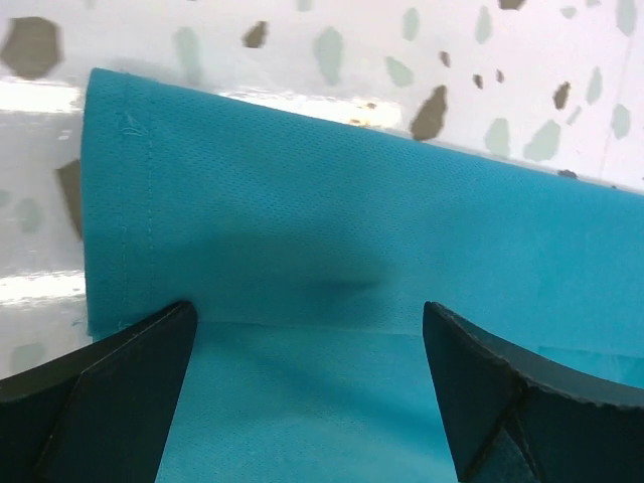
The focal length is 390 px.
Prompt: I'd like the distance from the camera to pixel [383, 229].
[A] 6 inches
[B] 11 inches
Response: A

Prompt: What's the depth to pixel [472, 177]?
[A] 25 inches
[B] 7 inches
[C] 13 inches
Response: B

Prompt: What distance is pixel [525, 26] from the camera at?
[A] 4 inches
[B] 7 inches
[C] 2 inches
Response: B

